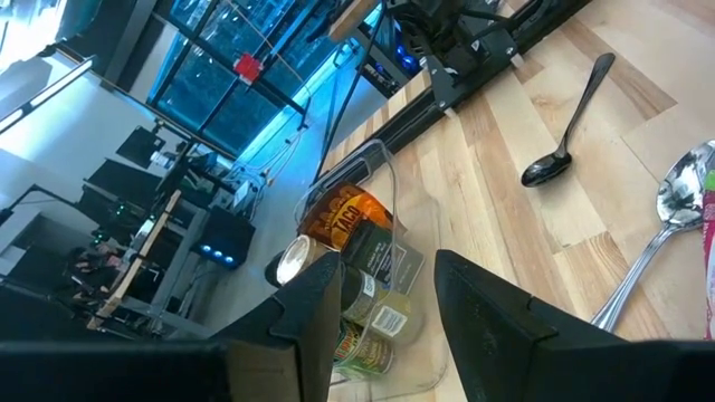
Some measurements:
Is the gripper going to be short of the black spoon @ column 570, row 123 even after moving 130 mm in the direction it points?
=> Yes.
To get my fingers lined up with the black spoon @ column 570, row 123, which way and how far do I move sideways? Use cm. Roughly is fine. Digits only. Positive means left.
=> -20
